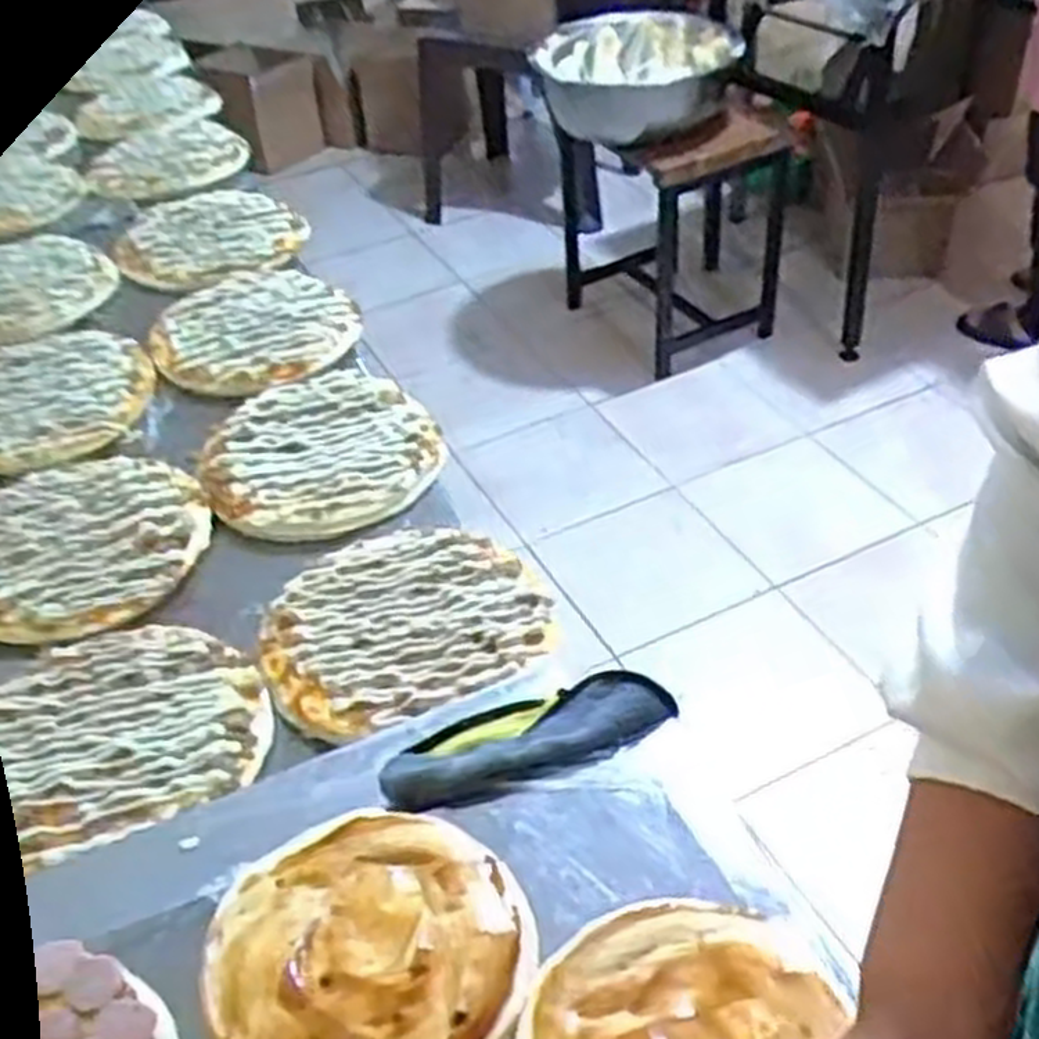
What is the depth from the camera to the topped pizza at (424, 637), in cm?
77.6
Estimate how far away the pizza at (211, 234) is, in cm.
127.2
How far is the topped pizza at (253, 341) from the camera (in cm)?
109.1
